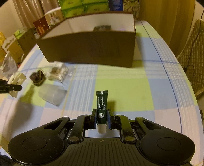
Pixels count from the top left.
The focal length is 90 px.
Input: i need the depth for the dark green tube @ column 102, row 106
Tell me briefly.
Output: Approximately 12.4 cm.
Input: What's the depth to the checked tablecloth @ column 127, row 92? Tell me briefly.
Output: The checked tablecloth @ column 127, row 92 sits about 23.1 cm away.
Input: Looking at this photo, is the surface at column 118, row 35 or the surface at column 63, row 24 farther from where the picture was taken? Tell me briefly.
Output: The surface at column 63, row 24 is further.
